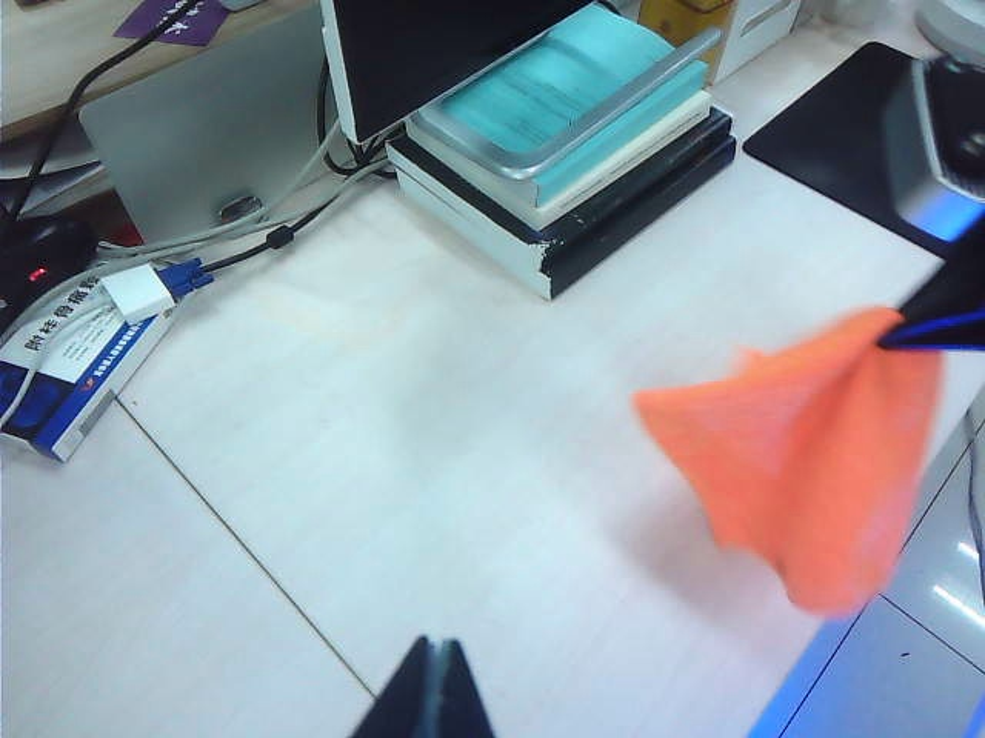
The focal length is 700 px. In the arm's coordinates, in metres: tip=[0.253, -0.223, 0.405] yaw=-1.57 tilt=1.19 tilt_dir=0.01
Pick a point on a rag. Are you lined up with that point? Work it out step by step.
Rag: pixel (801, 448)
Going straight down, the gripper lands: below the picture
Error right in the picture ≈ 0.160 m
Error up in the picture ≈ 0.180 m
Picture right, in the arm's axes = (cos(yaw), sin(yaw)) = (cos(-1.57), sin(-1.57)) = (0.001, -1.000)
Picture up, in the arm's axes = (-sin(yaw), cos(yaw)) = (1.000, 0.001)
Move = error right × picture right + error up × picture up = 0.160 × (0.001, -1.000) + 0.180 × (1.000, 0.001) = (0.180, -0.160) m
New position = tip + move = (0.253, -0.223) + (0.180, -0.160) = (0.433, -0.383) m
Distance to move = √(0.180² + (-0.160)²) = 0.241 m
Lined up (within 0.02 m)? 0.241 ≥ 0.02, so no
